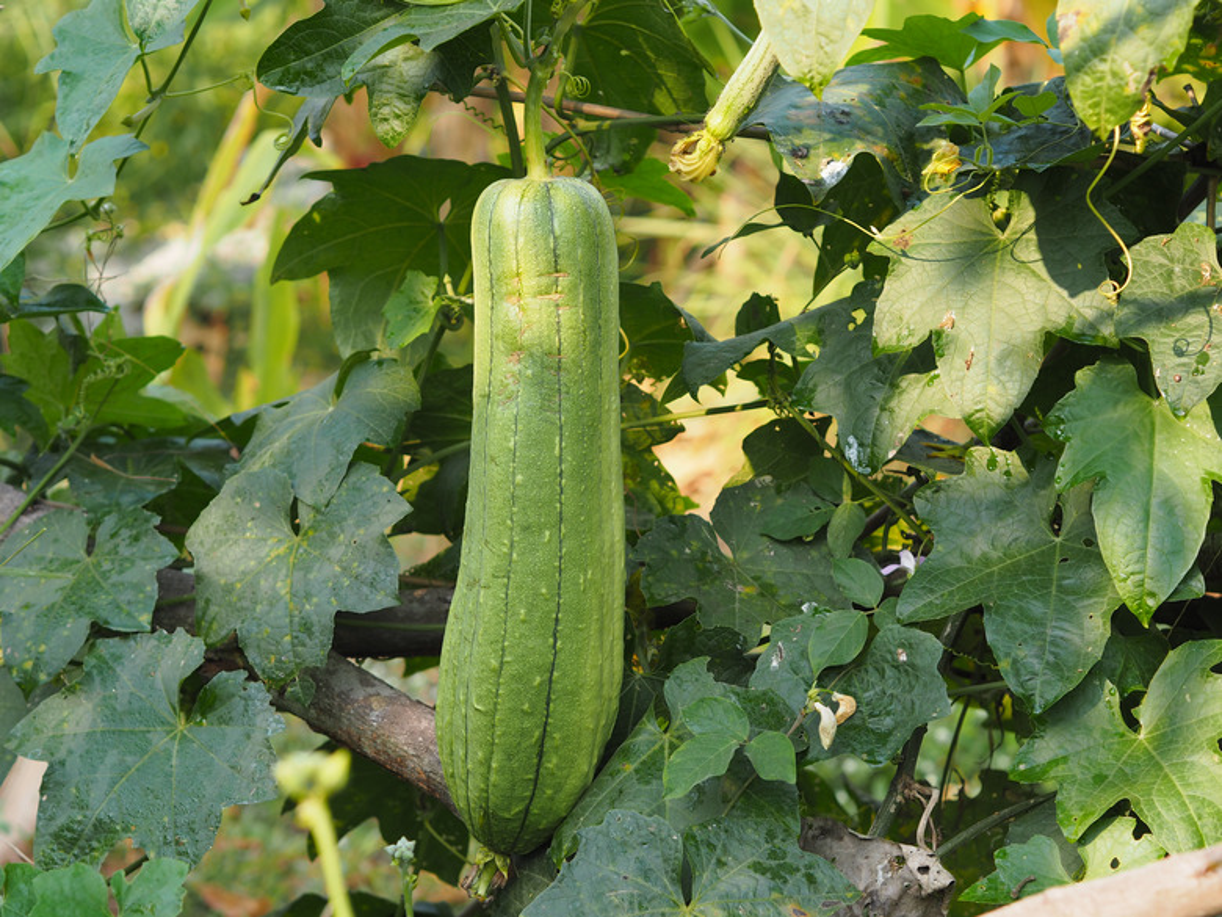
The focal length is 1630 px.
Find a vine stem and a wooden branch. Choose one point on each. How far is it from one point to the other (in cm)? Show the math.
Vine stem: pixel (860, 477), depth ≈ 85.9 cm
Wooden branch: pixel (375, 723), depth ≈ 88.4 cm
Difference in the image plane ≈ 29.1 cm
Depth difference = 88.4 − 85.9 = 2.5 cm
Distance = √(difference in the image plane² + depth difference²) = √(29.1² + 2.5²) = 29.2 cm
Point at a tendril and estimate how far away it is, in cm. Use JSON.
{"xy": [1111, 284], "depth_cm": 76.3}
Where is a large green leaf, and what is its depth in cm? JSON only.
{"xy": [144, 753], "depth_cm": 82.9}
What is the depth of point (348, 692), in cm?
89.4
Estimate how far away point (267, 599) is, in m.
0.853
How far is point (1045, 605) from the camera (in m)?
0.775
